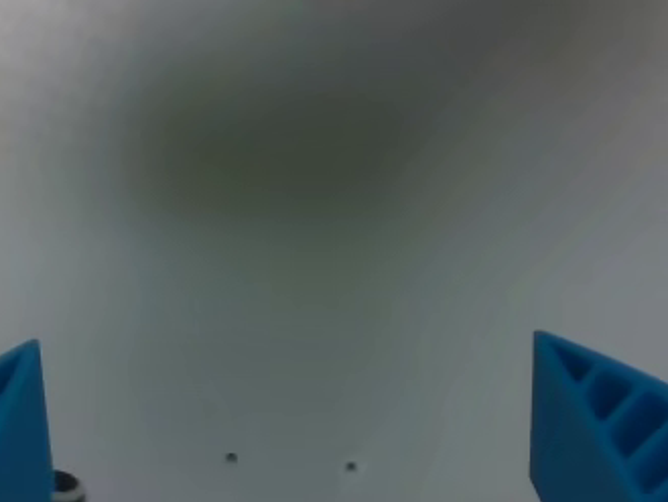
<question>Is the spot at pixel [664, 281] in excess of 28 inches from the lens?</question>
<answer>No</answer>
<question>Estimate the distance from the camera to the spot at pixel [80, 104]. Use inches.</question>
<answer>12.7 inches</answer>
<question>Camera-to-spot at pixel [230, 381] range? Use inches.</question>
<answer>14.0 inches</answer>
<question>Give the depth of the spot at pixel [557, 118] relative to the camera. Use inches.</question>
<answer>13.1 inches</answer>
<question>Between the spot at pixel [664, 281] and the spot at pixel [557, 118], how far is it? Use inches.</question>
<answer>2.3 inches</answer>
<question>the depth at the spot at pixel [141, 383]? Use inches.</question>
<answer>14.0 inches</answer>
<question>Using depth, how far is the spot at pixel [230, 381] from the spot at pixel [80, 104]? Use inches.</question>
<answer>3.6 inches</answer>
